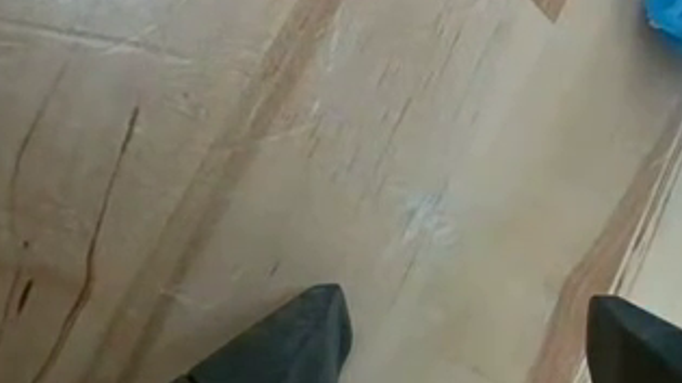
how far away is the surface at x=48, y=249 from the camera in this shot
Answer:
9.1 centimetres
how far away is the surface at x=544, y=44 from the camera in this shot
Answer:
12.7 centimetres
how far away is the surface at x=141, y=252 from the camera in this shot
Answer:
9.7 centimetres
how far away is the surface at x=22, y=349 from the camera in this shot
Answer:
9.0 centimetres
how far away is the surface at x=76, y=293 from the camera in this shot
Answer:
9.3 centimetres
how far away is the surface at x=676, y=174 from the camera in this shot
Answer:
15.2 centimetres
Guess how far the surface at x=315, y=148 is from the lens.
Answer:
10.7 centimetres
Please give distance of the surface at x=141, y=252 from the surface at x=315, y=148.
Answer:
2.9 centimetres
